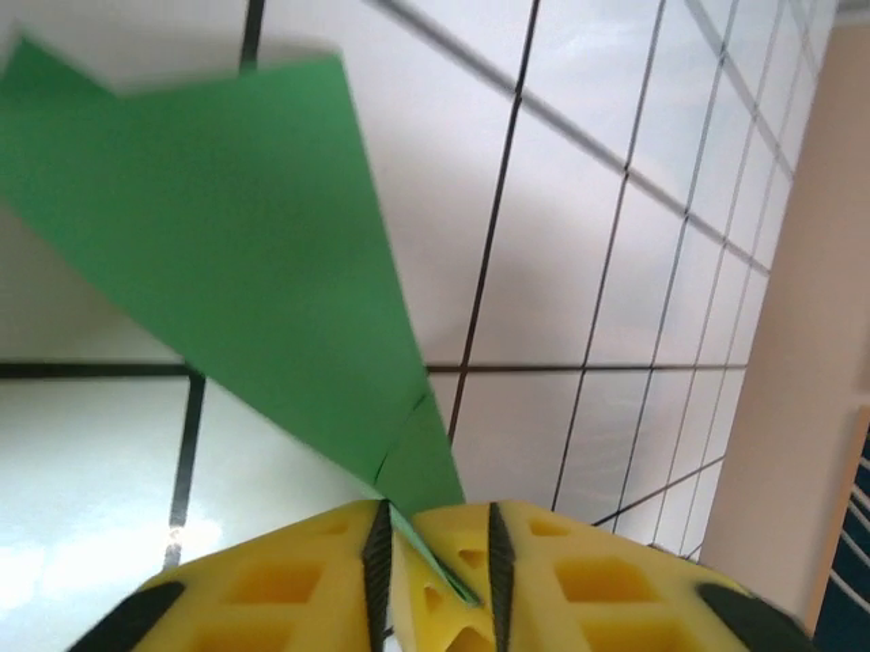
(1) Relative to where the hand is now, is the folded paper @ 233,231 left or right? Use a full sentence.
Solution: To line up with the folded paper @ 233,231, the gripper must shift left.
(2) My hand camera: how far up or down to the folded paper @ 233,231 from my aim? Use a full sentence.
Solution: From the hand camera's perspective, the folded paper @ 233,231 is offset from the gripper centerline by 38 mm up.
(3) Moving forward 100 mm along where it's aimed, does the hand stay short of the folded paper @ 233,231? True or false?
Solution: False
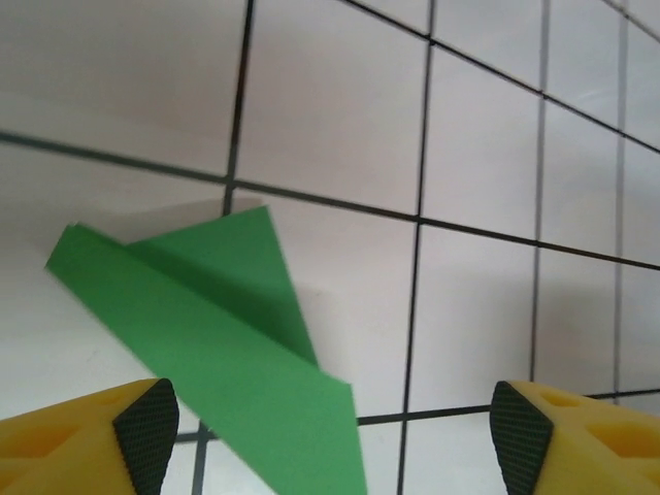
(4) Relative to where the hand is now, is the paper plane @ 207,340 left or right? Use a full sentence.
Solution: To line up with the paper plane @ 207,340, the gripper must shift left.
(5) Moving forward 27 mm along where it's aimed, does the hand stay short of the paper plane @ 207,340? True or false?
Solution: True
